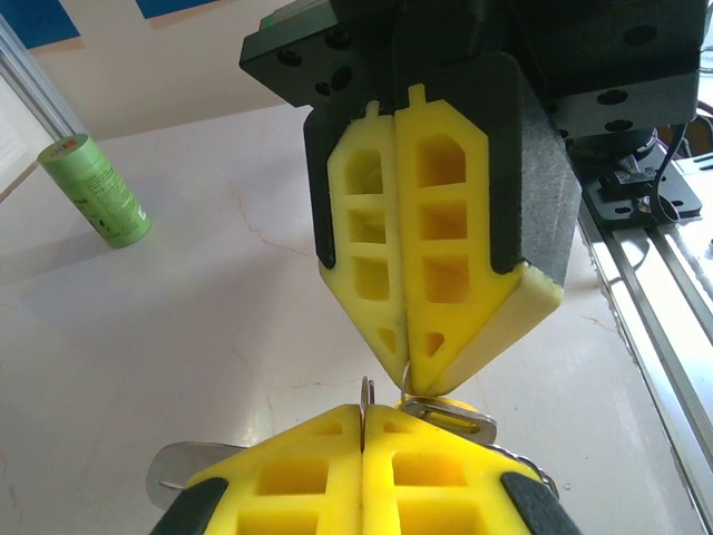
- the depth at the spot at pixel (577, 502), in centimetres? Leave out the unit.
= 21.1
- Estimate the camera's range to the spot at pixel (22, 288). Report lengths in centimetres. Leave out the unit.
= 44.8
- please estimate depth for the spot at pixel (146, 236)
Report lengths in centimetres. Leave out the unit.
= 46.1
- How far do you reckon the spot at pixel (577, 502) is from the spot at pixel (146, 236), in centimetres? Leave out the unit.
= 43.9
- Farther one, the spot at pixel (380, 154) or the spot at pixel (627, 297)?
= spot at pixel (627, 297)
